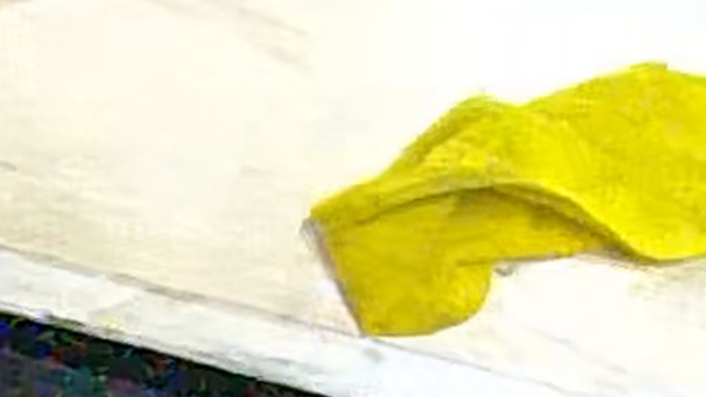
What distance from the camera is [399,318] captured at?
367 mm

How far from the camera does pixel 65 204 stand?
1.267ft

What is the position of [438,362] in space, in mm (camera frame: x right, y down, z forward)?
(24, 46, 369)

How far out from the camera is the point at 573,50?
406 millimetres

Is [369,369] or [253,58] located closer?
[369,369]

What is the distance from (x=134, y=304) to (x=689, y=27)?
0.191 meters

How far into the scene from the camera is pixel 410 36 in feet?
1.342

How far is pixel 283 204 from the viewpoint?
15.24 inches

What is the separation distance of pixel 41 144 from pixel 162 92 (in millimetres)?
40

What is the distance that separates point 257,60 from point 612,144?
0.111 meters

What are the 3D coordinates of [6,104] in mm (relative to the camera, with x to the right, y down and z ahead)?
(-106, -29, 400)

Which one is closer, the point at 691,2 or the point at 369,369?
the point at 369,369

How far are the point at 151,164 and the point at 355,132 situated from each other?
62 mm

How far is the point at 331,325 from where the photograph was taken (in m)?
0.372

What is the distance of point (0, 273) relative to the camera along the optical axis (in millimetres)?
376

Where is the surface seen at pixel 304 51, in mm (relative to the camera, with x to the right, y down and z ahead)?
(-15, -45, 408)

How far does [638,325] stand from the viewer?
1.228 ft

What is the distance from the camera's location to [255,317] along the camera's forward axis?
1.222 feet

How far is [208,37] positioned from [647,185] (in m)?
0.142

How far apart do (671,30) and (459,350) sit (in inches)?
4.88
